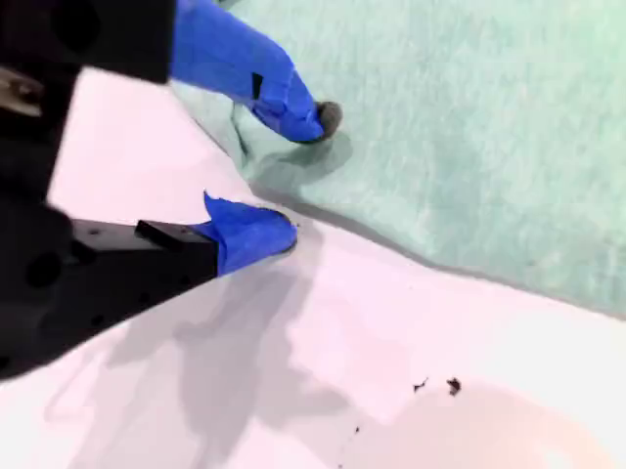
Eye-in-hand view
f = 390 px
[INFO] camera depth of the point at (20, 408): 15.1 cm
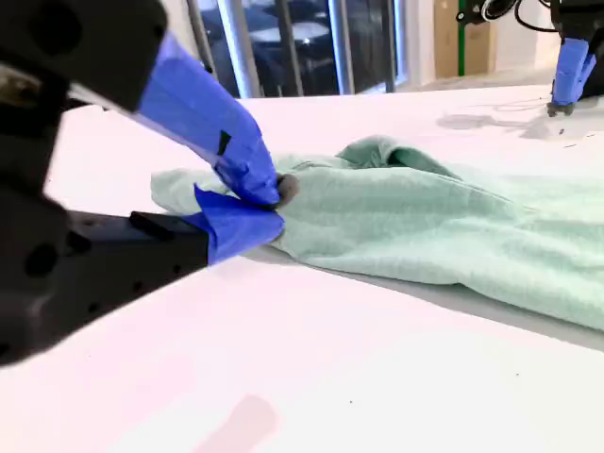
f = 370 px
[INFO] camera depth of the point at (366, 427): 9.0 cm
